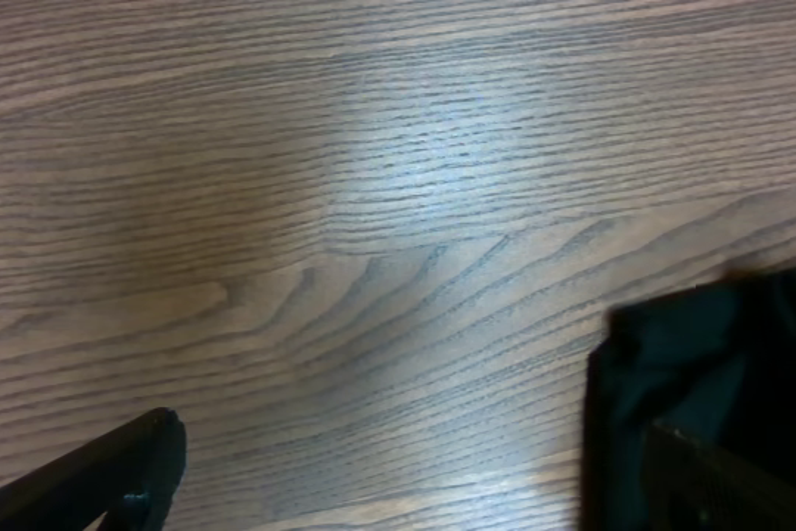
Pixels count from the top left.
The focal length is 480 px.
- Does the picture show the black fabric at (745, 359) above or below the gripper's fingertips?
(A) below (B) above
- (B) above
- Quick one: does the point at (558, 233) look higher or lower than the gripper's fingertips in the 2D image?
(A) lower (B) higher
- (B) higher
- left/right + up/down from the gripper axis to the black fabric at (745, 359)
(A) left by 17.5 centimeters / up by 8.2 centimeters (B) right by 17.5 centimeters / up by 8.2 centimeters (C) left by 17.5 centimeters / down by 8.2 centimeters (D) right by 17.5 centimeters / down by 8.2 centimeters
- (D) right by 17.5 centimeters / down by 8.2 centimeters
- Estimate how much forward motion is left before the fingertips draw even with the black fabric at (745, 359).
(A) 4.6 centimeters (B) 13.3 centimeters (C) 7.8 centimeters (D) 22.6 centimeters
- (B) 13.3 centimeters
